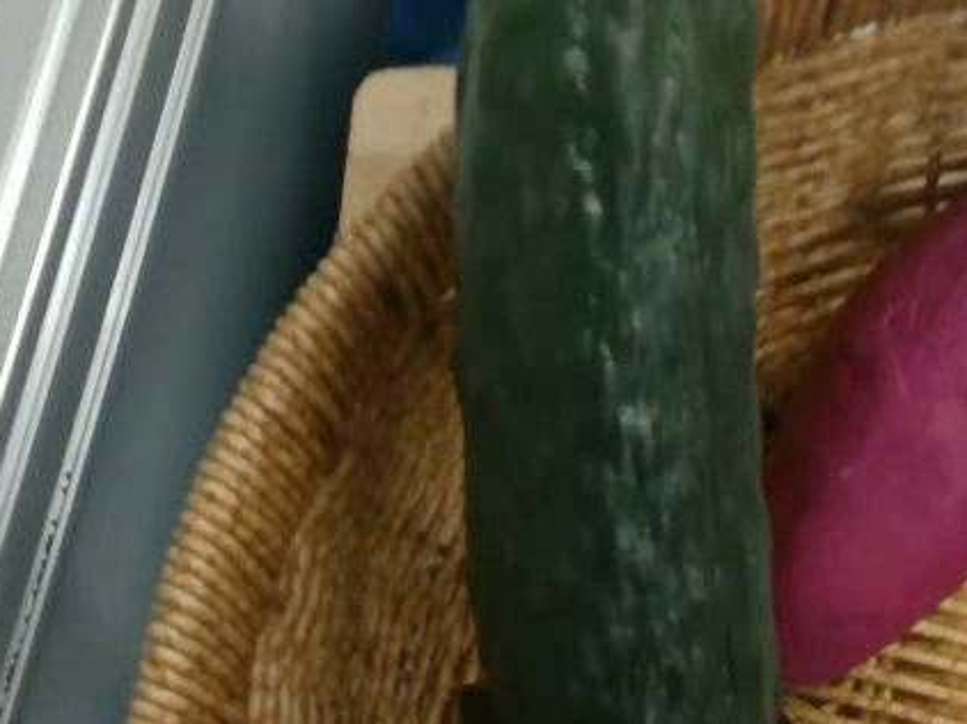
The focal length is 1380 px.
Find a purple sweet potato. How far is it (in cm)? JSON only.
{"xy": [963, 397], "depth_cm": 20.8}
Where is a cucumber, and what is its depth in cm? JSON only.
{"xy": [606, 232], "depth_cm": 13.0}
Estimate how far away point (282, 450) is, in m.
0.21
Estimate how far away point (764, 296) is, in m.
0.24
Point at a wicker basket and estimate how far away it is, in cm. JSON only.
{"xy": [310, 649], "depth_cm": 22.1}
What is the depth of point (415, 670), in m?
0.24
